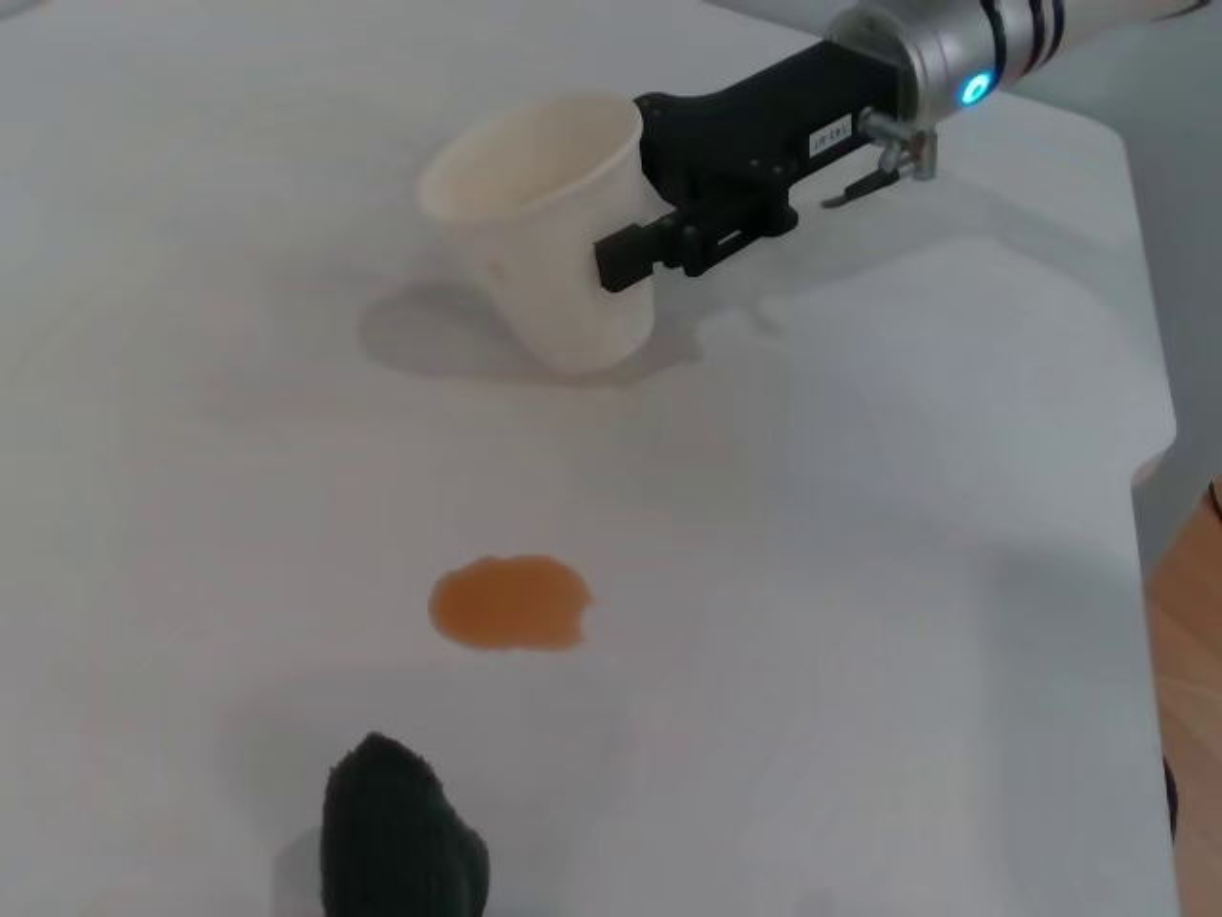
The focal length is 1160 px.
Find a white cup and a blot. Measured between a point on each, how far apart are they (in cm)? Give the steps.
White cup: pixel (485, 186), depth ≈ 41.8 cm
Blot: pixel (503, 602), depth ≈ 34.8 cm
Offset across the image ≈ 14.2 cm
Depth offset = 41.8 − 34.8 = 7.0 cm
Straight-line distance = √(offset across the image² + depth offset²) = √(14.2² + 7.0²) = 15.8 cm
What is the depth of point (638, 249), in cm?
39.5
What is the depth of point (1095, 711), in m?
0.365
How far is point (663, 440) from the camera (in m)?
0.428
